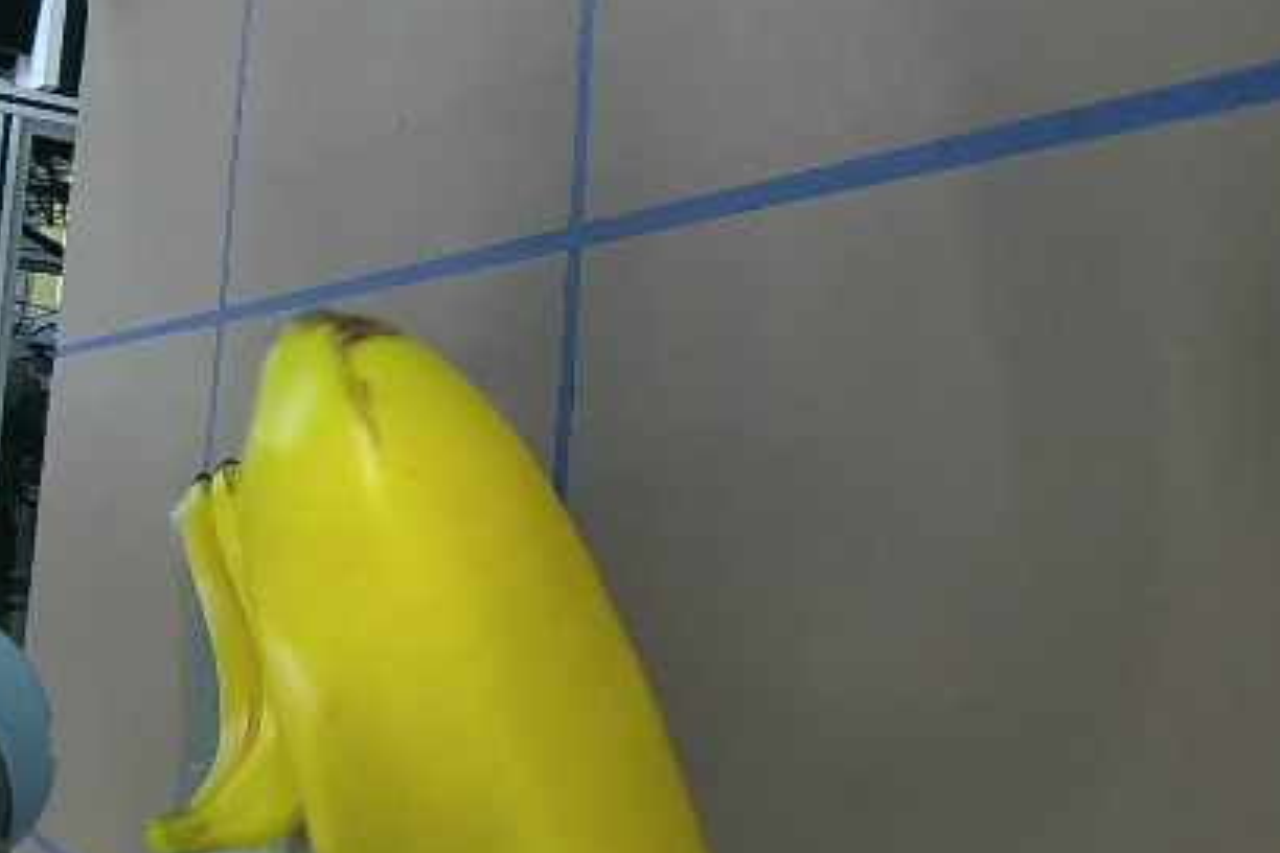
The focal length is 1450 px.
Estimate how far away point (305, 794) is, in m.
0.159
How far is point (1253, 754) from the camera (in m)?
0.343
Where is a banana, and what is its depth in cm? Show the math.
Position in the image: (462, 725)
Endpoints: (299, 795), (634, 661)
Size in the image = √((634 - 299)² + (795 - 661)²) = 361 px
Real size ≈ 3.9 cm
Distance = focal length · real size / size in the image = 1450 · 3.9 / 361 = 15.7 cm
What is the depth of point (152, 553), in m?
1.004
